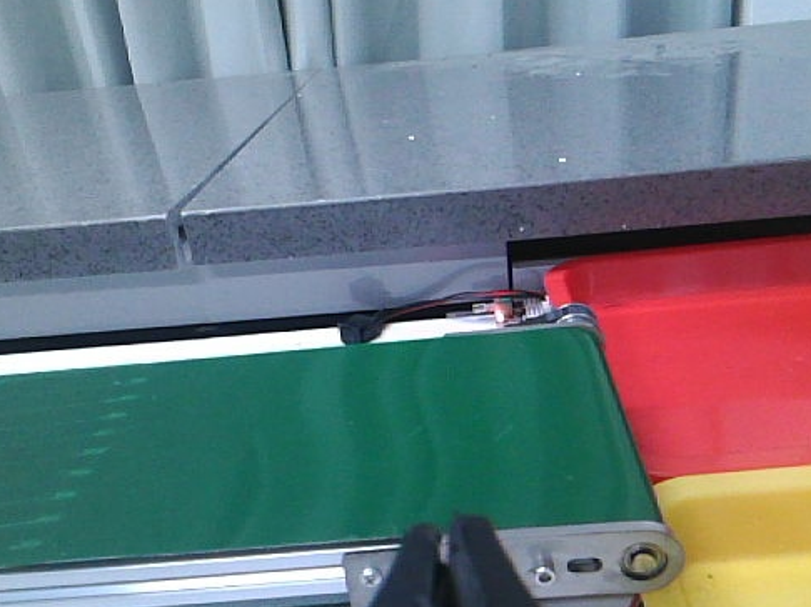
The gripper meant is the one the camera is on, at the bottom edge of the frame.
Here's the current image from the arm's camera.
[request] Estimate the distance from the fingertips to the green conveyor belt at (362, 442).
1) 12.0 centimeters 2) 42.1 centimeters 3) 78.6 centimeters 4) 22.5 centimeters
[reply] 4)
